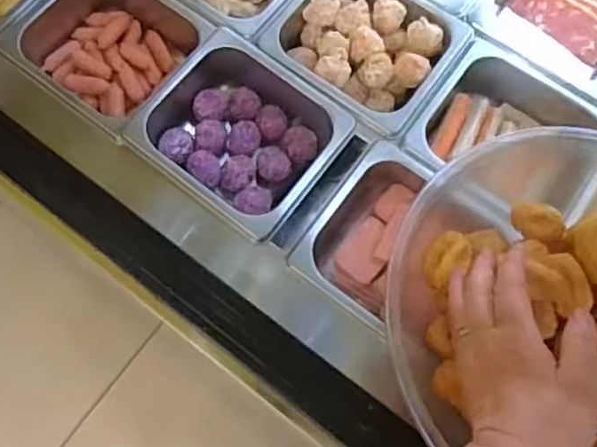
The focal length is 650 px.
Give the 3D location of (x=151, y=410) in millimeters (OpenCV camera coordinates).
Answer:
(-285, 350, 1269)

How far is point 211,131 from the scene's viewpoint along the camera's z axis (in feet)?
2.111

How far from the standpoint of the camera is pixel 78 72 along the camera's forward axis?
0.651m

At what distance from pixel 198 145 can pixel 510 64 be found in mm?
320

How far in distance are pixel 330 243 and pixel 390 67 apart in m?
0.191

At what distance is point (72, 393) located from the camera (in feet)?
4.031

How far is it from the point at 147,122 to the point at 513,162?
0.355 m

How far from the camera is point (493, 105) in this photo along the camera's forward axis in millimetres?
692

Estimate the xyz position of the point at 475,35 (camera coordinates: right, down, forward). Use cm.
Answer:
(18.0, -19.7, 67.2)

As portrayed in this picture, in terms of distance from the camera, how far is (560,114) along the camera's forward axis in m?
0.666

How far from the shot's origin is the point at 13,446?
1219 millimetres

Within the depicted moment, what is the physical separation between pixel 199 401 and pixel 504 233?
2.810 feet

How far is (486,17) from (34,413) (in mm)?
1038

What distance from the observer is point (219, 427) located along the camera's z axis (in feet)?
4.181

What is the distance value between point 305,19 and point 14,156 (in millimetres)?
326

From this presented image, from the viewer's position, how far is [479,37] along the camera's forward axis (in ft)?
2.195

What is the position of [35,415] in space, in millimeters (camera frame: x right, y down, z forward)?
(-491, 352, 1220)

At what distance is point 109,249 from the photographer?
56.8cm
